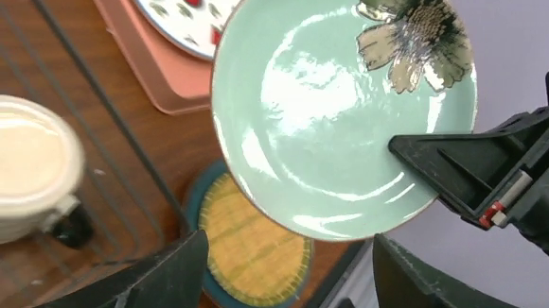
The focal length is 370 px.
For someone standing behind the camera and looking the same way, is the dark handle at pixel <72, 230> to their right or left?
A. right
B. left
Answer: B. left
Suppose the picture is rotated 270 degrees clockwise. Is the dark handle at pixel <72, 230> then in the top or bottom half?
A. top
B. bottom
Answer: B. bottom
